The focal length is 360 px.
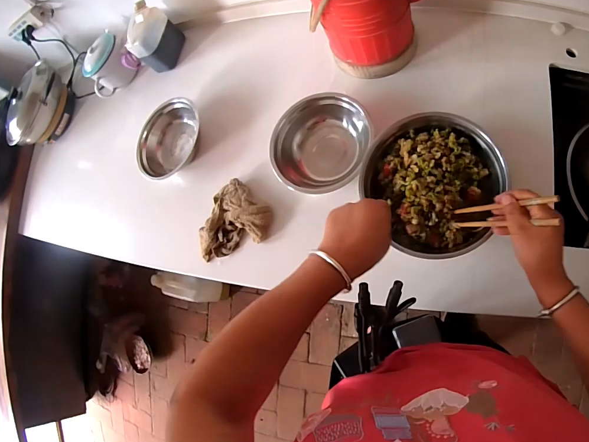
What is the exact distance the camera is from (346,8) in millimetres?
463

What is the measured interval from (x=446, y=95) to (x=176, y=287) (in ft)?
3.58

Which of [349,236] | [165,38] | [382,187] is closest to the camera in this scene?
[349,236]

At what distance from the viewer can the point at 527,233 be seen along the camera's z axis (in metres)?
0.34

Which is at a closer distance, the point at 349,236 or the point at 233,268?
the point at 349,236

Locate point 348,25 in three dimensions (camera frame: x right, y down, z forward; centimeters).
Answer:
(6.5, -29.8, 49.4)

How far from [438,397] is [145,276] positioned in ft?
5.30

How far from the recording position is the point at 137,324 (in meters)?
1.61

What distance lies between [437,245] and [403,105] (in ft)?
0.82

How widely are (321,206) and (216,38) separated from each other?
0.52 meters

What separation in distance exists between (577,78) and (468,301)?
0.50 metres

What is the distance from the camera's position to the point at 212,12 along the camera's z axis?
75.5cm

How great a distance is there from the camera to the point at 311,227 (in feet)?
1.96

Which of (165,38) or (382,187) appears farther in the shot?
(165,38)

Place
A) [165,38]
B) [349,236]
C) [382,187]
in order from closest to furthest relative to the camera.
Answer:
[349,236], [382,187], [165,38]

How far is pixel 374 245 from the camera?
389 millimetres

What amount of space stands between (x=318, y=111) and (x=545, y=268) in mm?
413

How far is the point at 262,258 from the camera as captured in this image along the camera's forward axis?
65.9 centimetres

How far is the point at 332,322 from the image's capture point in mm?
1325

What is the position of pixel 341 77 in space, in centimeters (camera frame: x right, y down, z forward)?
(7.7, -26.6, 63.4)

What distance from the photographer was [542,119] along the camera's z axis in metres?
0.50

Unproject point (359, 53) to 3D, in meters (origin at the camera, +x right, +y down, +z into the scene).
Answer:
(0.094, -0.281, 0.554)
